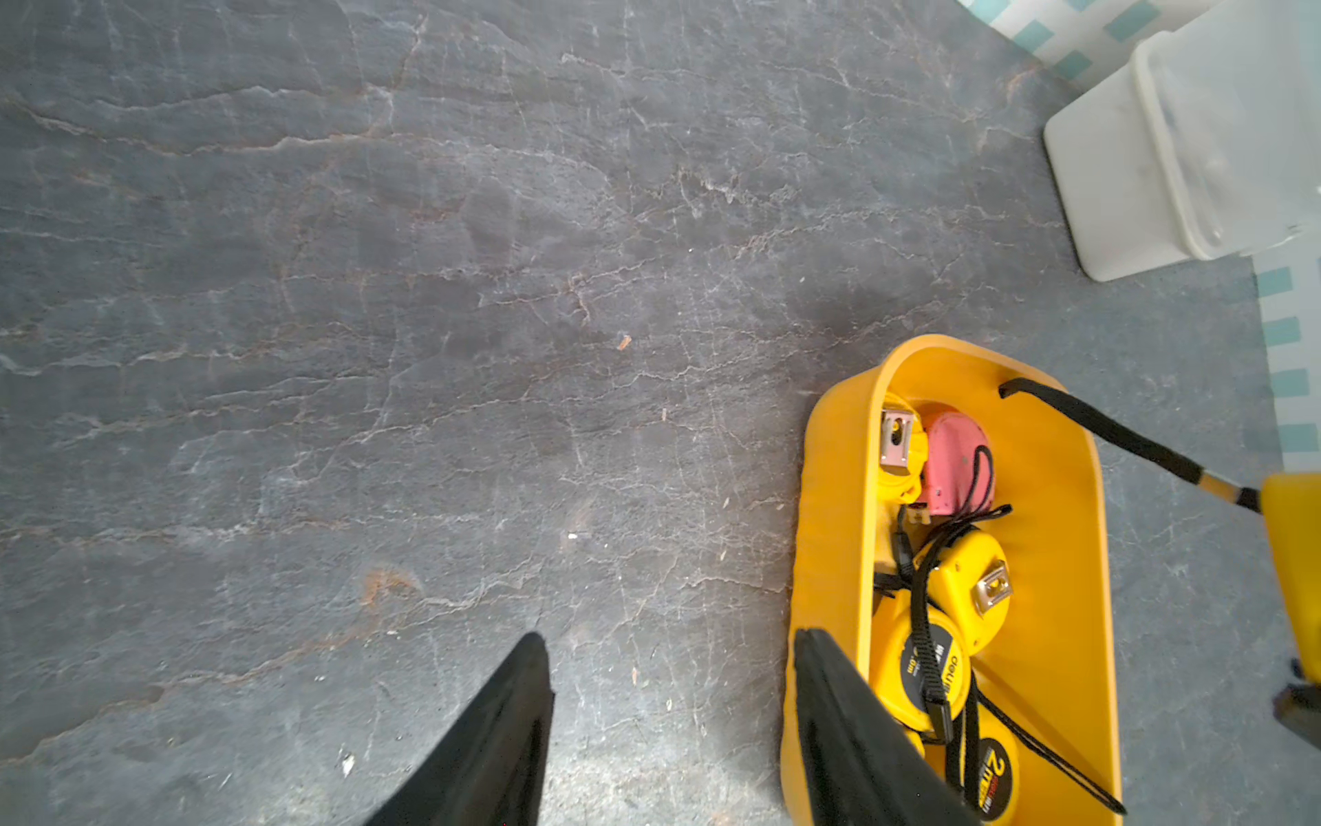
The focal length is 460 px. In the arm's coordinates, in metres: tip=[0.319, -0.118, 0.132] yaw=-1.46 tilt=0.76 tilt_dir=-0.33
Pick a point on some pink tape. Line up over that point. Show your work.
Pink tape: at (951, 451)
Going straight down, the gripper lands at: (564, 577)
Error right in the picture: about 0.216 m
Error up in the picture: about 0.058 m
Picture right, in the arm's axes = (cos(yaw), sin(yaw)) = (cos(-1.46), sin(-1.46)) = (0.111, -0.994)
Picture up, in the arm's axes = (-sin(yaw), cos(yaw)) = (0.994, 0.111)
Move = error right * picture right + error up * picture up = 0.216 * (0.111, -0.994) + 0.058 * (0.994, 0.111) = (0.082, -0.208) m
Target = tip + move = (0.319, -0.118) + (0.082, -0.208) = (0.401, -0.326) m
Length of the move = sqrt(0.082^2 + (-0.208)^2) = 0.224 m
Lined up before moving (within 0.02 m)? 0.224 >= 0.02, so no
